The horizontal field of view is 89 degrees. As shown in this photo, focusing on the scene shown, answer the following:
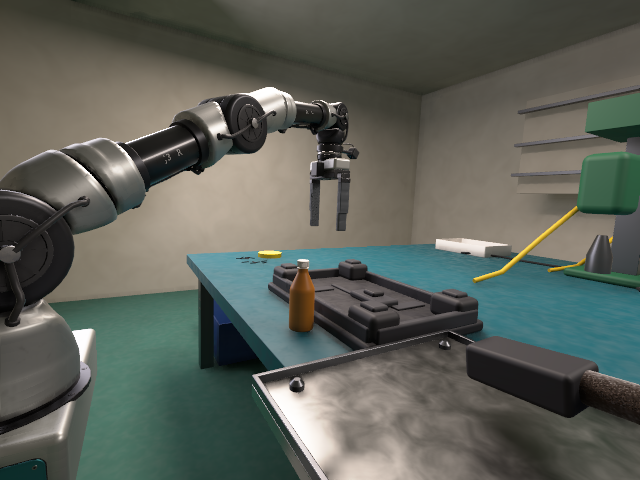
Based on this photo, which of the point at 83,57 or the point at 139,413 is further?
the point at 83,57

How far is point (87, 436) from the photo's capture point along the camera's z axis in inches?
57.56

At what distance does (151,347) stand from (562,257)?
4.038 m

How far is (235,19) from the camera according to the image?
3170 mm

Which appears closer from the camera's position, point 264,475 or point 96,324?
point 264,475

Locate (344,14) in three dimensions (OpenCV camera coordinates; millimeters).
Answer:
(226, -2077, 3009)

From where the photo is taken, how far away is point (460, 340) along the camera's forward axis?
0.830 m

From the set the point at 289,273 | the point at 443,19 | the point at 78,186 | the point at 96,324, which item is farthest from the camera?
the point at 443,19

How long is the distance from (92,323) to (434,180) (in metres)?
4.580

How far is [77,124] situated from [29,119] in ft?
1.143

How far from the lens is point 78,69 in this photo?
305.0 centimetres

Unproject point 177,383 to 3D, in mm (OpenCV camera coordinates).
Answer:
(-830, 835, 1901)

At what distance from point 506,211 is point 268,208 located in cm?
295.9

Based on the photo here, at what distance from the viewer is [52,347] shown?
1.056 ft

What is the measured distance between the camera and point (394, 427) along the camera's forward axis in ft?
1.664

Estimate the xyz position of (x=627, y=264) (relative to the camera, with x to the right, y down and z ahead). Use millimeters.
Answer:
(1619, 129, 1720)

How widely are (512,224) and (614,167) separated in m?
2.749

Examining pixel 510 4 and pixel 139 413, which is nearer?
pixel 139 413

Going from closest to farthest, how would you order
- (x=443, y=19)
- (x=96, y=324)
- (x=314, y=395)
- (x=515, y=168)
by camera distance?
1. (x=314, y=395)
2. (x=96, y=324)
3. (x=443, y=19)
4. (x=515, y=168)

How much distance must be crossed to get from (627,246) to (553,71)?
277.3cm

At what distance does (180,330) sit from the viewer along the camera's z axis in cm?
264.6

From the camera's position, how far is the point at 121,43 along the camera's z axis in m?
3.186

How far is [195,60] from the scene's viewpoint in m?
3.522
